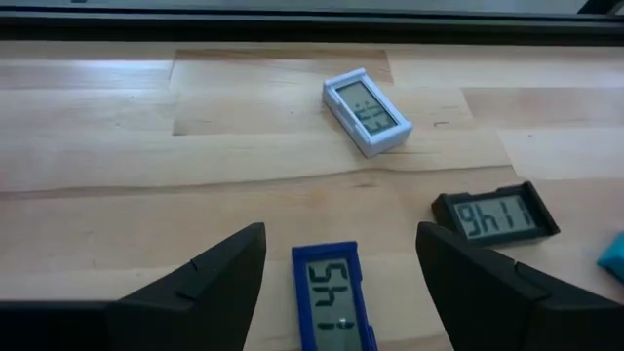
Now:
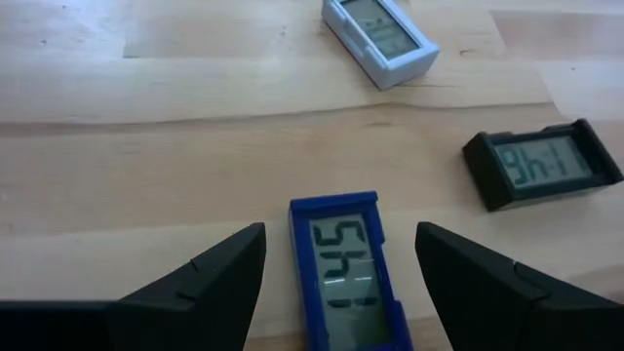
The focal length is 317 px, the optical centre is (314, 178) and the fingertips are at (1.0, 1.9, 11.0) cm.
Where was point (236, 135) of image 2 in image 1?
[253, 195]
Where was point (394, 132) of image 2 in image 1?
[376, 192]
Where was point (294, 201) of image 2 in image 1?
[295, 248]
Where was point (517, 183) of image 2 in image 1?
[470, 235]
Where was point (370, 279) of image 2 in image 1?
[349, 308]
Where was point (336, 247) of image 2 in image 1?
[325, 283]
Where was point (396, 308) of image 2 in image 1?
[368, 331]
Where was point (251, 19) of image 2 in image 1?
[268, 101]
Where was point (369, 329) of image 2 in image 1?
[347, 346]
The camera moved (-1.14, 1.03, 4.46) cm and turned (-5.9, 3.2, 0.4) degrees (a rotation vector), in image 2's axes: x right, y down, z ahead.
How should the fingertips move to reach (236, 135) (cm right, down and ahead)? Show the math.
Same point in image 1: (253, 195)
Lens distortion: small
Corrected for the turn = (253, 195) rotated by (5.9, -3.2, -0.4) degrees = (234, 163)
Parallax in y = 163 - 135 = 28 px
Pixels from centre = 163 - 178 = -15 px
Depth = (focal length * move down - pixels from centre * move ahead) / parallax = (317 * 1.03 - (-15) * 4.46) / 28 = (326.51 - (-66.9)) / 28 = 393.41 / 28 = 14.1 cm
Right of the camera = (x - centre x) * depth / focal length = (236 - 314) * 14.1 / 317 = -3.5 cm
Down from the camera = (y - centre y) * depth / focal length = (135 - 178) * 14.1 / 317 = -1.9 cm
From the fingertips = (right, down, depth) - fingertips = (-3.5, -1.9, 14.1) - (1.0, 1.9, 11.0) = (-4.5, -3.8, 3.1) cm
Between the fingers? no
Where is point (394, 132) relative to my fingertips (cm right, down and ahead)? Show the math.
Same point in image 1: (376, 192)
Lens distortion: small
Corrected for the turn = (376, 192) rotated by (5.9, -3.2, -0.4) degrees = (358, 159)
Parallax in x = 358 - 394 = -36 px
Pixels from centre = 358 - 314 = 44 px
Depth = (focal length * move right - pixels from centre * move ahead) / parallax = (317 * (-1.14) - 44 * 4.46) / (-36) = (-361.38 - 196.24) / (-36) = -557.62 / (-36) = 15.5 cm
Right of the camera = (x - centre x) * depth / focal length = (394 - 314) * 15.5 / 317 = 3.9 cm
Down from the camera = (y - centre y) * depth / focal length = (132 - 178) * 15.5 / 317 = -2.2 cm
From the fingertips = (right, down, depth) - fingertips = (3.9, -2.2, 15.5) - (1.0, 1.9, 11.0) = (2.9, -4.1, 4.5) cm
Between the fingers? no
